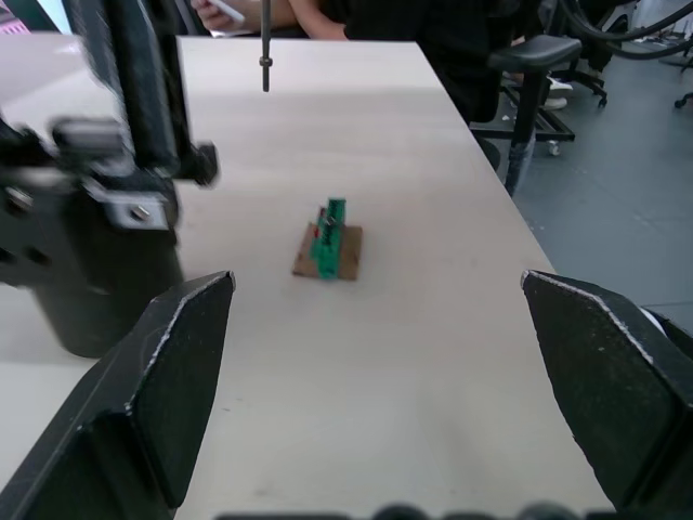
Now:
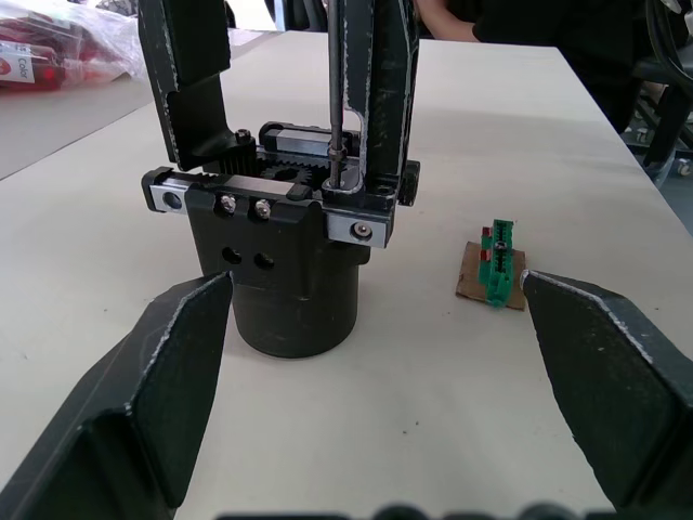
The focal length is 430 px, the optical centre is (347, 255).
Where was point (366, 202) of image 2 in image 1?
[143, 183]
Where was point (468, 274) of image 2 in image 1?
[305, 253]
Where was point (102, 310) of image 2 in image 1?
out of view
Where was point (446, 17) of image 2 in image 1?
[319, 19]
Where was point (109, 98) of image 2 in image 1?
out of view
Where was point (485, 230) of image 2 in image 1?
[322, 210]
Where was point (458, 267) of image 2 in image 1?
[297, 247]
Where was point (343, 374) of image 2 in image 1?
hidden
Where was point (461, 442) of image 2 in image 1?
[279, 409]
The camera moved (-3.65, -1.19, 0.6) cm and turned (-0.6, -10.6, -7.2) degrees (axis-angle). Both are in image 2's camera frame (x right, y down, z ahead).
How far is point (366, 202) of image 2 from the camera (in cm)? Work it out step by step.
Match in image 1: (143, 183)
Lens distortion: small
With the camera's turn undone = (143, 183) rotated by (0.6, 10.6, 7.2) degrees = (243, 164)
Shift in x = 243 - 366 = -123 px
Pixels from centre = 243 - 347 = -104 px
Depth = (focal length × move right - pixels from centre × move ahead) / shift = (430 × (-3.65) - (-104) × 0.6) / (-123) = (-1569.5 - (-62.4)) / (-123) = -1507.1 / (-123) = 12.3 cm
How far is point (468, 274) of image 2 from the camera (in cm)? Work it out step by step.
Match in image 1: (305, 253)
Lens distortion: small
With the camera's turn undone = (305, 253) rotated by (0.6, 10.6, 7.2) degrees = (385, 248)
Shift in x = 385 - 468 = -83 px
Pixels from centre = 385 - 347 = 38 px
Depth = (focal length × move right - pixels from centre × move ahead) / shift = (430 × (-3.65) - 38 × 0.6) / (-83) = (-1569.5 - 22.8) / (-83) = -1592.3 / (-83) = 19.2 cm
